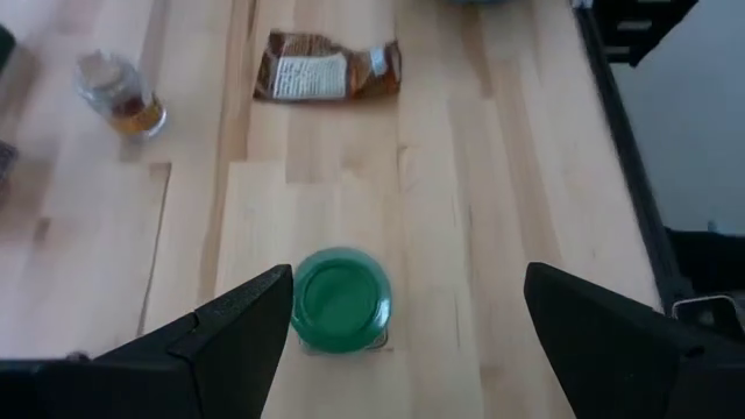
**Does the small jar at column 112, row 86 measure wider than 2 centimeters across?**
yep

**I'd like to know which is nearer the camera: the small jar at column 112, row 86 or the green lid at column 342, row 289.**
That's the green lid.

